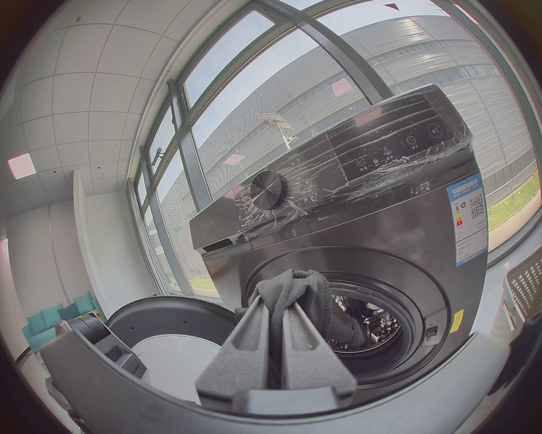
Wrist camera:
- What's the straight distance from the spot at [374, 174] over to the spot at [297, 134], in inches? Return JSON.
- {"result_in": 32.8}
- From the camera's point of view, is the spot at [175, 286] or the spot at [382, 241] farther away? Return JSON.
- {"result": "spot at [175, 286]"}
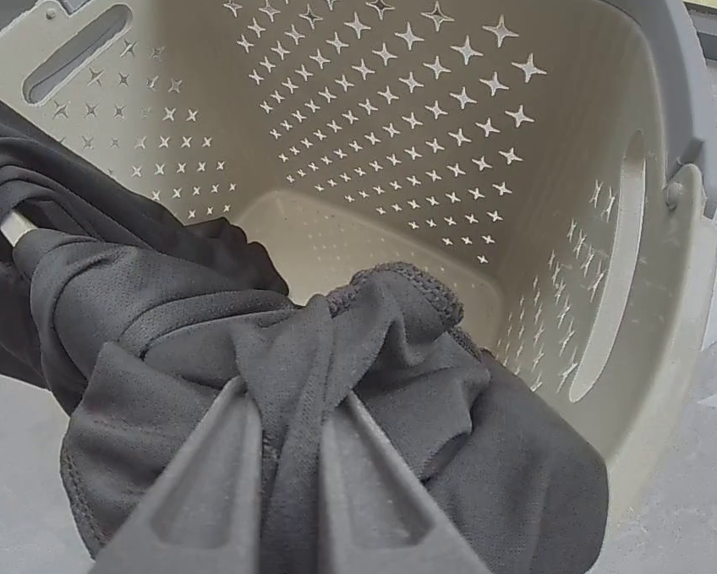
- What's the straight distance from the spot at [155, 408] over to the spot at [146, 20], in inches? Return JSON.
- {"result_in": 13.2}
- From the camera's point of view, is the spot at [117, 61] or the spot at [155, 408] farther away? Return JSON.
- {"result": "spot at [117, 61]"}
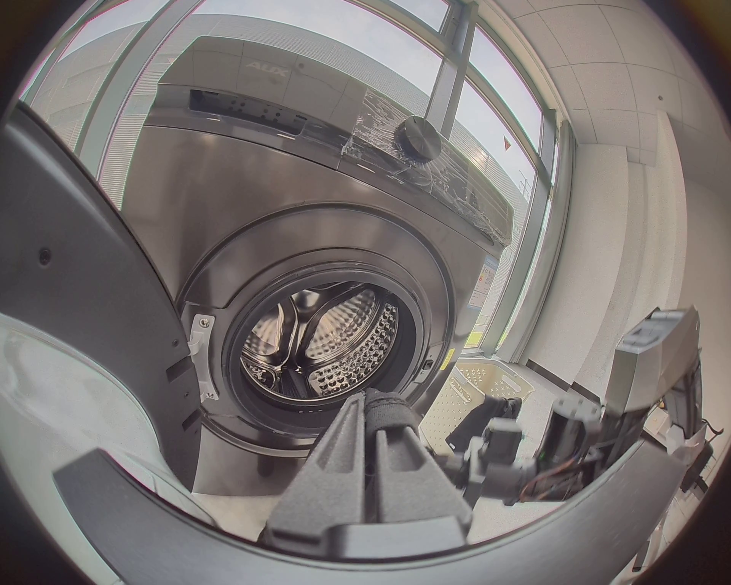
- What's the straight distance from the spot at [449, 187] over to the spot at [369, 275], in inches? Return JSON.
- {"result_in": 6.6}
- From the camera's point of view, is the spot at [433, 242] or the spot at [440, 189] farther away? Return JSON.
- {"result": "spot at [433, 242]"}
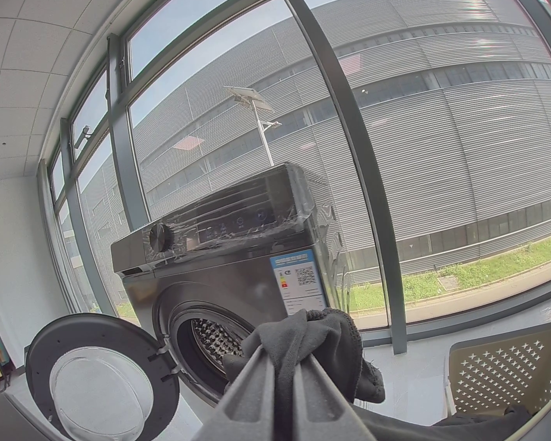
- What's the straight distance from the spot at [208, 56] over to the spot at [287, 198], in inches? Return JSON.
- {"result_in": 53.8}
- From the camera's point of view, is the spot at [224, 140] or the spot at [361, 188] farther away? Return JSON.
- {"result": "spot at [224, 140]"}
